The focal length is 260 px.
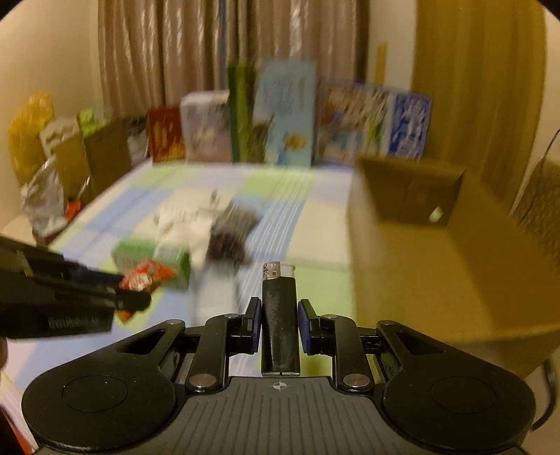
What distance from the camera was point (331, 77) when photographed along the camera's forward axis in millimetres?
1246

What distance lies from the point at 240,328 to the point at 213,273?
27.6 cm

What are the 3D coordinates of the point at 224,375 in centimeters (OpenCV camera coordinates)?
(-1.4, 3.4, 6.1)

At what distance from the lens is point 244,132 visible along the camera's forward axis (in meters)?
0.595

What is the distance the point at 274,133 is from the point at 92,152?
0.971 m

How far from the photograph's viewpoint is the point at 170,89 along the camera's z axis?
1.339m

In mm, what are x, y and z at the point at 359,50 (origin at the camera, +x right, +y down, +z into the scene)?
(435, -1031, 1091)

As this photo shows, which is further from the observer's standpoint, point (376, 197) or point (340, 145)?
point (340, 145)

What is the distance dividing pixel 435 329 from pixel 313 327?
27.0cm

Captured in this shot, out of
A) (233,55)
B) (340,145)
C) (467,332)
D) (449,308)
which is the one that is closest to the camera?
(467,332)

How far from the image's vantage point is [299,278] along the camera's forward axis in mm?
355

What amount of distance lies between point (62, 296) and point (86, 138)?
47.68 inches

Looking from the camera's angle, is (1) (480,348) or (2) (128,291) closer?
(1) (480,348)

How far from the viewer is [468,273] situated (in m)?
0.345

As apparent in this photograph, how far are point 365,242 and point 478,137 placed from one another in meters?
0.671

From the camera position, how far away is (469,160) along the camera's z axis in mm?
620

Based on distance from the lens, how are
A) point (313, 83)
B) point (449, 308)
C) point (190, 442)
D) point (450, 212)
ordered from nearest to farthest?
point (190, 442)
point (449, 308)
point (450, 212)
point (313, 83)

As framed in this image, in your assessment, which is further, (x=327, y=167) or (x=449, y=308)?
(x=327, y=167)

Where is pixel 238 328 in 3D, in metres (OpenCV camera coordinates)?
(-0.015, 0.032, 0.095)

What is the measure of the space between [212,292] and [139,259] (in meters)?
0.106

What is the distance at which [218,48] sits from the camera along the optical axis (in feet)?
3.795

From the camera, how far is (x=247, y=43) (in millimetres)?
1156

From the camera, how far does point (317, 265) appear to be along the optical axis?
1.227ft
